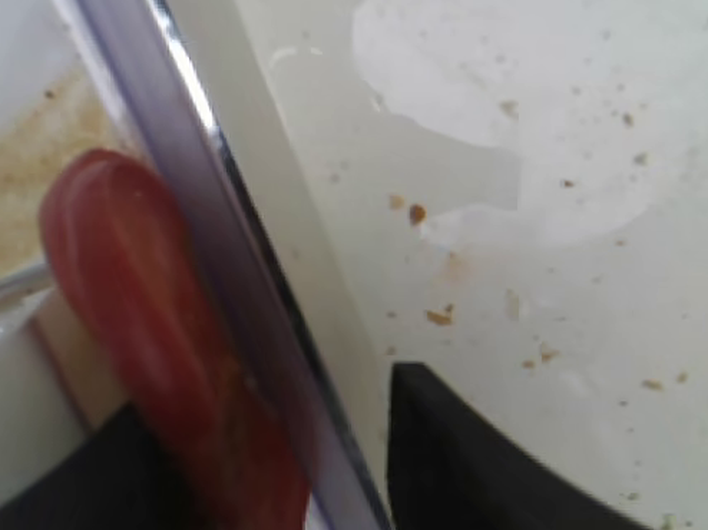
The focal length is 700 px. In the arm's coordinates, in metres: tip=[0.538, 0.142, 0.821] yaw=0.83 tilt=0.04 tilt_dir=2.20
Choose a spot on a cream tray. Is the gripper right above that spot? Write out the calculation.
Cream tray: pixel (573, 115)
Spot straight below the gripper: (289, 323)
Error right in the picture ≈ 0.057 m
Error up in the picture ≈ 0.046 m
Picture right, in the arm's axes = (cos(yaw), sin(yaw)) = (cos(0.83), sin(0.83)) = (0.675, 0.738)
Picture up, in the arm's axes = (-sin(yaw), cos(yaw)) = (-0.738, 0.675)
Move = error right · picture right + error up · picture up = 0.057 · (0.675, 0.738) + 0.046 · (-0.738, 0.675) = (0.005, 0.073) m
Goal = tip + move = (0.538, 0.142) + (0.005, 0.073) = (0.543, 0.215) m
Distance to move = √(0.005² + 0.073²) = 0.073 m
Lined up (within 0.02 m)? 0.073 ≥ 0.02, so no
